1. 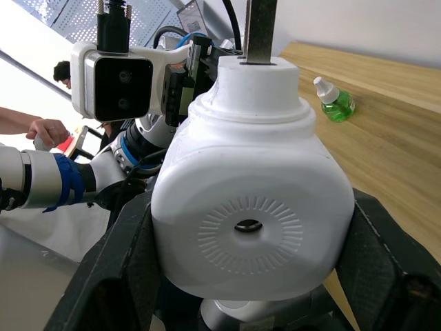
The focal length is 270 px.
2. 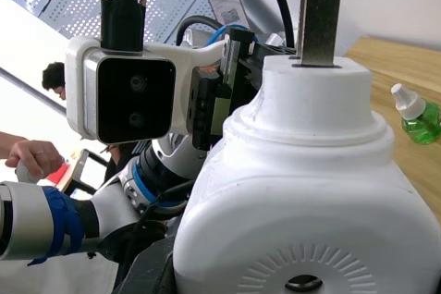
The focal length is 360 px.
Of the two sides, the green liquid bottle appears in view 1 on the right.
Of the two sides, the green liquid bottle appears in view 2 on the right.
